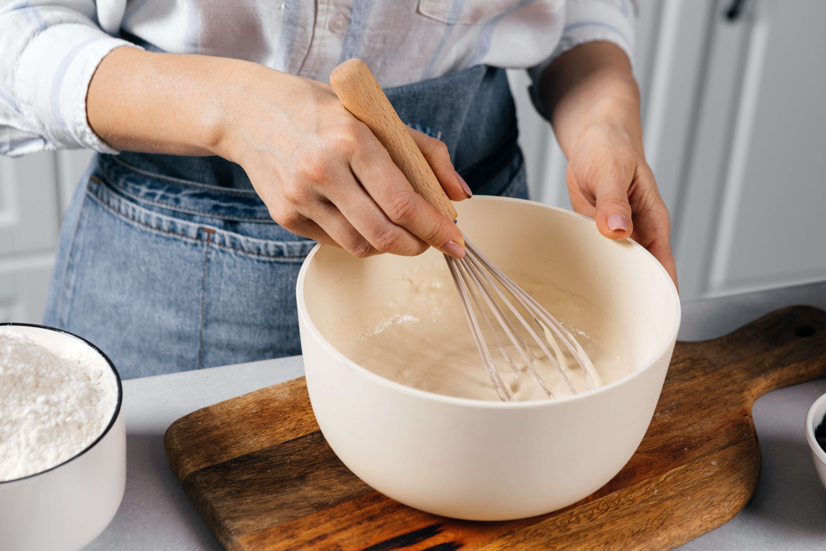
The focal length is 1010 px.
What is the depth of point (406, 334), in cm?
72.7
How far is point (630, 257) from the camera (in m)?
0.664
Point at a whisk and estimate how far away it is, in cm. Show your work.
Pixel: (473, 263)
Edges: (342, 64), (570, 392)
Size in the image = sqrt((570 - 342)^2 + (392 - 64)^2) = 399 px
Actual size: about 24.5 cm
Depth = focal length * actual size / size in the image = 1010 * 24.5 / 399 = 62.0 cm
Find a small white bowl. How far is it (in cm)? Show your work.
Pixel: (491, 431)
Edges: (316, 418), (676, 325)
Size in the image = sqrt((676 - 316)^2 + (418 - 325)^2) = 372 px
Actual size: about 20.1 cm
Depth = focal length * actual size / size in the image = 1010 * 20.1 / 372 = 54.6 cm
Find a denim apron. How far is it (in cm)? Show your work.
Pixel: (226, 244)
Edges: (44, 320), (514, 115)
Size in the image = sqrt((514 - 44)^2 + (320 - 115)^2) = 513 px
Actual size: about 41.2 cm
Depth = focal length * actual size / size in the image = 1010 * 41.2 / 513 = 81.1 cm
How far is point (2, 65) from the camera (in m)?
0.702
